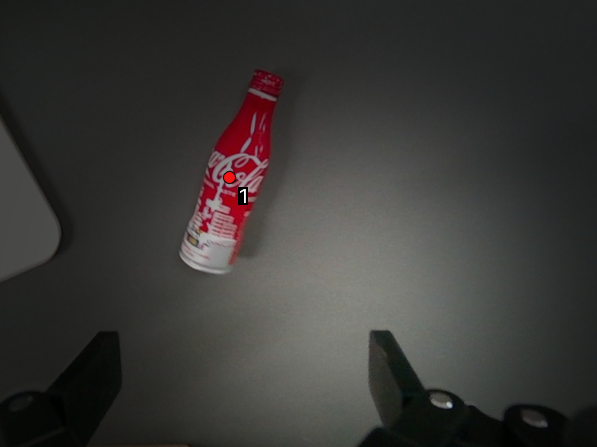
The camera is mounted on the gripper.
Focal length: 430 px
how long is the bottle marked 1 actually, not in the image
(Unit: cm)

18.6 cm

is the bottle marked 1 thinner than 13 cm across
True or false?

true

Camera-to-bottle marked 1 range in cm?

36.4 cm

